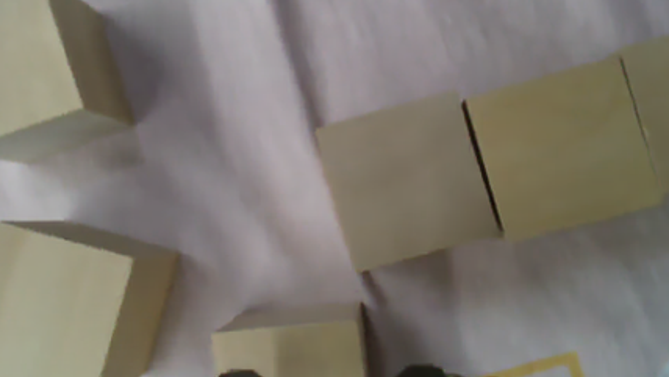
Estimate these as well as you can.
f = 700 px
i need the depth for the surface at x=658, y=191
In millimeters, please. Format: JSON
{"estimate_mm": 268}
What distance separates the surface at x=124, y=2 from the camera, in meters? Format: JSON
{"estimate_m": 0.35}
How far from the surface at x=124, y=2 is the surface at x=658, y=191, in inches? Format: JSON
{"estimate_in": 10}
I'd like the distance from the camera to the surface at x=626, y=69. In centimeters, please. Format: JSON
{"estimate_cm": 27}
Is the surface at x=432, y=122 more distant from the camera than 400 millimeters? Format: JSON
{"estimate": false}
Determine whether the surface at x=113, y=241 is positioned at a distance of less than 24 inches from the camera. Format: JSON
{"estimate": true}
